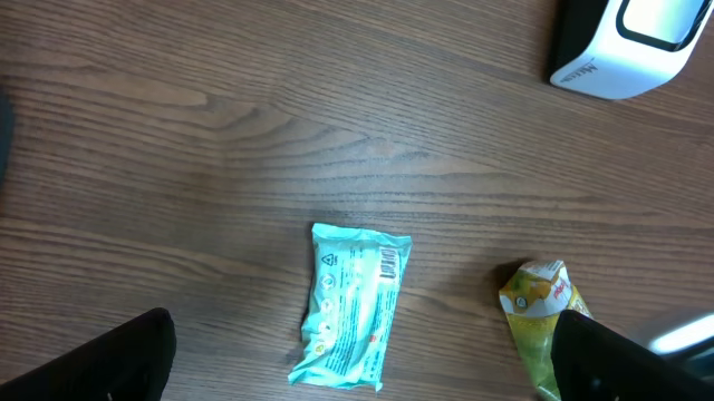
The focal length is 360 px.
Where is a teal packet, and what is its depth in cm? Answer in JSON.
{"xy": [360, 255], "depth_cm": 28.7}
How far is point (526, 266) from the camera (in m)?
0.311
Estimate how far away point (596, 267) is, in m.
0.355
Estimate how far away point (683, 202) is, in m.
0.372
